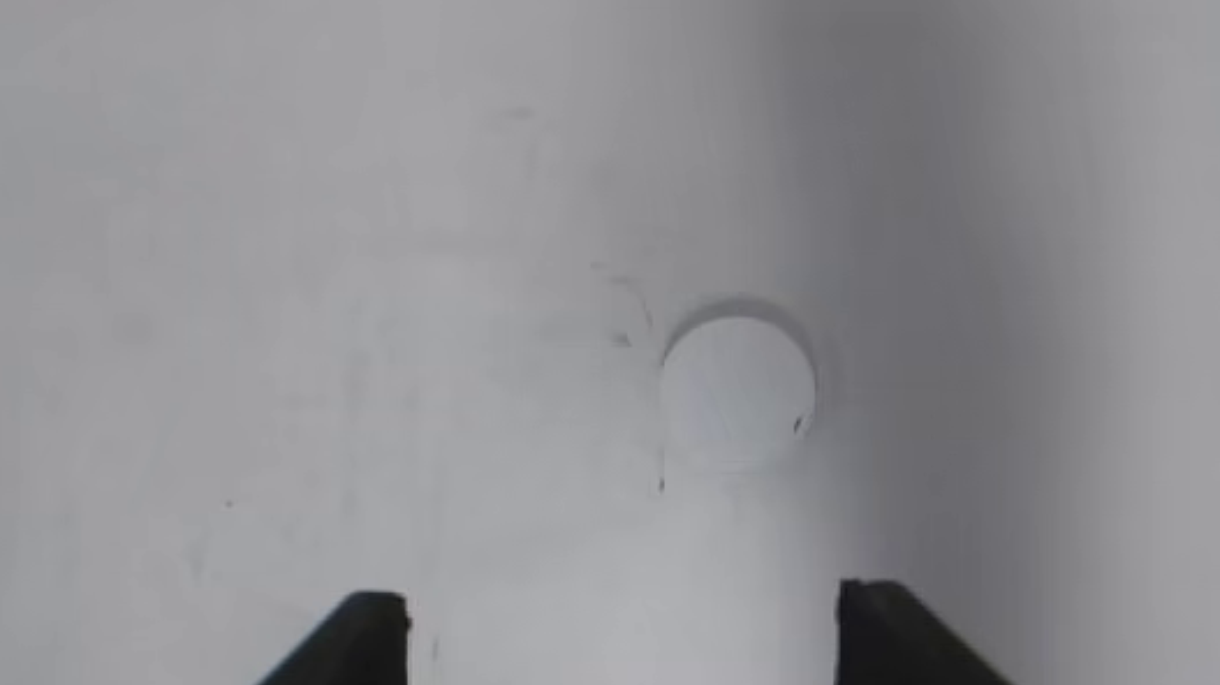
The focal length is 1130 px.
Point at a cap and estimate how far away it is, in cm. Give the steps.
Position in the image: (739, 385)
Edges: (739, 308), (739, 470)
Apparent span = 470 - 308 = 162 px
Physical span ≈ 4.0 cm
Distance from the camera = focal length × physical span / apparent span = 1130 × 4.0 / 162 = 27.9 cm
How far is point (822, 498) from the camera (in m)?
0.280
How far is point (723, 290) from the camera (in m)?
0.277
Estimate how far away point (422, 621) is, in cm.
29.7
